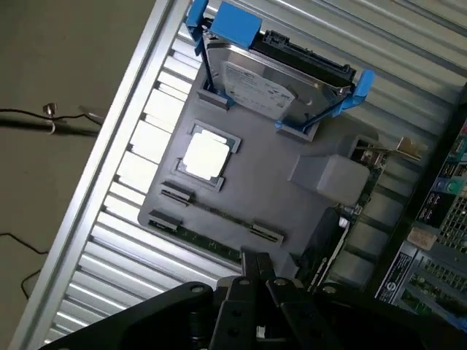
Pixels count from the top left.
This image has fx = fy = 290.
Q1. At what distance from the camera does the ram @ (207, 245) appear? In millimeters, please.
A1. 320 millimeters from the camera.

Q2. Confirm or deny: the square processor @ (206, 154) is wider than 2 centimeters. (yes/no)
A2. yes

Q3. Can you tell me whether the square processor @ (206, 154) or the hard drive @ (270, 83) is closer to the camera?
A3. The hard drive is closer to the camera.

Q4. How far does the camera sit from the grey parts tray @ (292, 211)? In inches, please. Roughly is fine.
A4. About 13 inches from the camera.

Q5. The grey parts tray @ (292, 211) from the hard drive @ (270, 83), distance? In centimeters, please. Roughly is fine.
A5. Looks like 17 centimeters.

